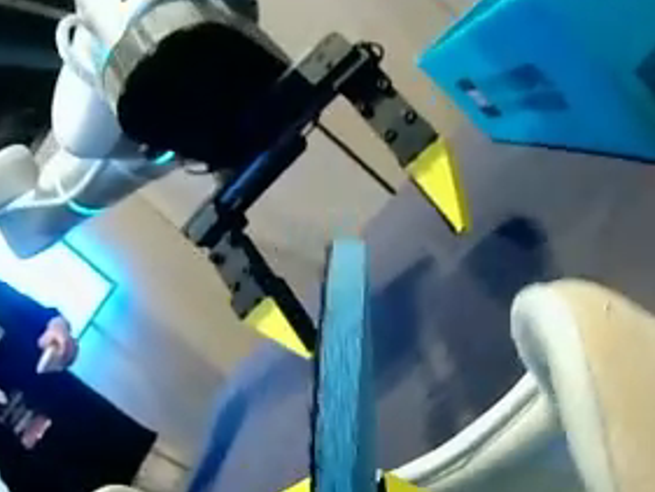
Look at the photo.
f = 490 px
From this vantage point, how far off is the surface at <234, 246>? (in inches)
9.8

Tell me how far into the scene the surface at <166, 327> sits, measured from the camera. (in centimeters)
204.2

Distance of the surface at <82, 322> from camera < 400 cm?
yep

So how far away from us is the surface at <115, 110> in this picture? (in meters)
0.194

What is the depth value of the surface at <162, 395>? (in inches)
81.4

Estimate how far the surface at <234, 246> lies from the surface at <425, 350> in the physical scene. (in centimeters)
18.8

